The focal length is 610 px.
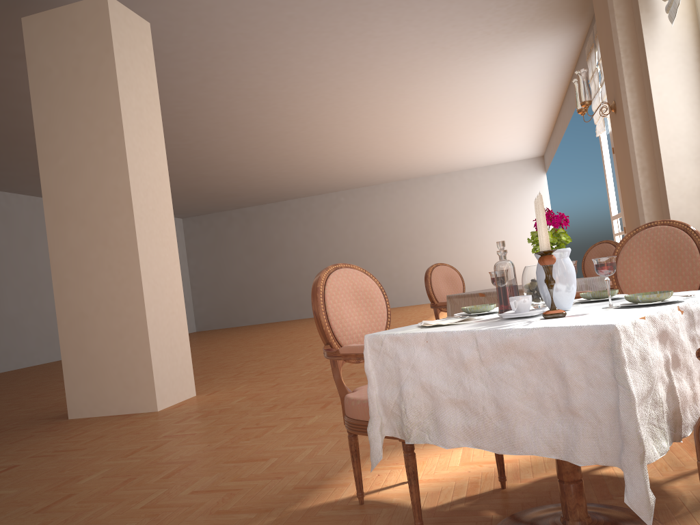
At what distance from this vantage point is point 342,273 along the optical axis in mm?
2471

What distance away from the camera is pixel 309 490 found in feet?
8.38

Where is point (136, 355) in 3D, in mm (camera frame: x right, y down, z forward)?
(-1823, 734, 5174)

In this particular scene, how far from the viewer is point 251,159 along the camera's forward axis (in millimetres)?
13778

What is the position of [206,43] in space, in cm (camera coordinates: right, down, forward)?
(-174, -276, 738)

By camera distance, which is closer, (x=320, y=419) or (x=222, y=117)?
(x=320, y=419)

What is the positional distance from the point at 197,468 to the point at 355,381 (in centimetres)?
234

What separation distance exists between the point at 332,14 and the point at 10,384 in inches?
299

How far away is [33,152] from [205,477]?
9.94 m

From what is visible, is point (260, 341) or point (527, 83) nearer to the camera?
point (527, 83)

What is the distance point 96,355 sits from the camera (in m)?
5.27

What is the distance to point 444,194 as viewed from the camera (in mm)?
19046

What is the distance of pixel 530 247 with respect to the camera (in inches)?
725

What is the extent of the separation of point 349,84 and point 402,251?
10245 millimetres

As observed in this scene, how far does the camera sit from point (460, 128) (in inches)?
530

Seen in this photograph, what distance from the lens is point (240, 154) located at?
1319 cm

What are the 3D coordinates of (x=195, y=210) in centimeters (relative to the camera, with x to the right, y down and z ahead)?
(-508, -195, 1999)

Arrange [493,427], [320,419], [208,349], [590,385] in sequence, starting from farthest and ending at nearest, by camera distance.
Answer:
[208,349] > [320,419] > [493,427] > [590,385]

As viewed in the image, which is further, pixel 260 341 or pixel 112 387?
pixel 260 341

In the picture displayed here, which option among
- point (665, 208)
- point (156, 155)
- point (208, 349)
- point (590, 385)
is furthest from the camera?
point (208, 349)

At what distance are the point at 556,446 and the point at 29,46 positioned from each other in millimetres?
5774

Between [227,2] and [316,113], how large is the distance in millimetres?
4468

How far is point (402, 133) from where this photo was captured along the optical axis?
43.4ft
